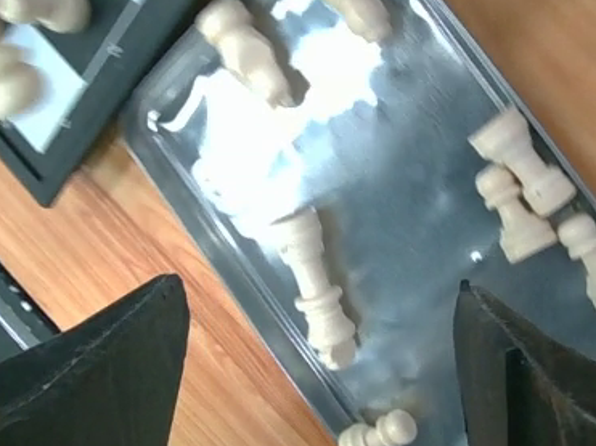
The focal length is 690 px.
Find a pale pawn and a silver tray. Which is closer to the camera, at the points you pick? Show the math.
Pale pawn: at (500, 140), depth ≈ 19.7 cm
Silver tray: at (363, 156), depth ≈ 23.0 cm
Depths: 19.7 < 23.0
Answer: pale pawn
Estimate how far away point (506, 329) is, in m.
0.109
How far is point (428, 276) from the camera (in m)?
0.232
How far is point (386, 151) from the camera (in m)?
0.226
